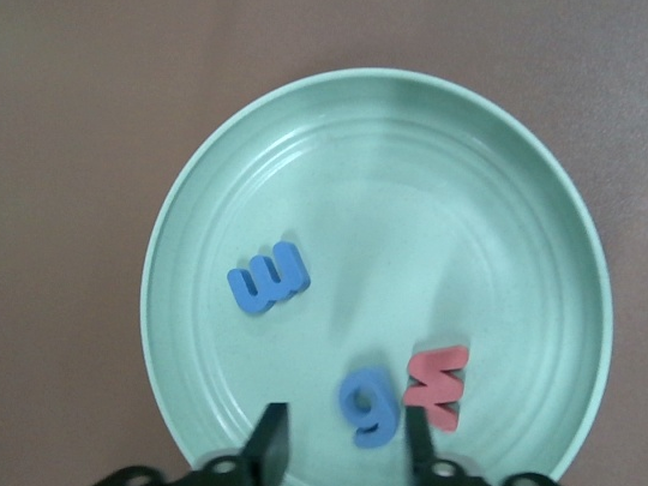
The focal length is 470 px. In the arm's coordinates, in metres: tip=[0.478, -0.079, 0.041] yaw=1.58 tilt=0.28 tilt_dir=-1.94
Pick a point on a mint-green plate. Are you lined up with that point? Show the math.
Mint-green plate: pixel (441, 231)
Spot straight below the gripper: (376, 410)
Gap right in the image ~ 0.029 m
Gap up in the image ~ 0.079 m
Image right, in the arm's axes = (cos(yaw), sin(yaw)) = (cos(1.58), sin(1.58)) = (-0.009, 1.000)
Image up, in the arm's axes = (-sin(yaw), cos(yaw)) = (-1.000, -0.009)
Move = gap right * image right + gap up * image up = 0.029 * (-0.009, 1.000) + 0.079 * (-1.000, -0.009) = (-0.079, 0.028) m
Target = tip + move = (0.478, -0.079) + (-0.079, 0.028) = (0.399, -0.051) m
Distance to move = sqrt((-0.079)**2 + 0.028**2) = 0.084 m
Lined up (within 0.02 m)? 0.084 >= 0.02, so no
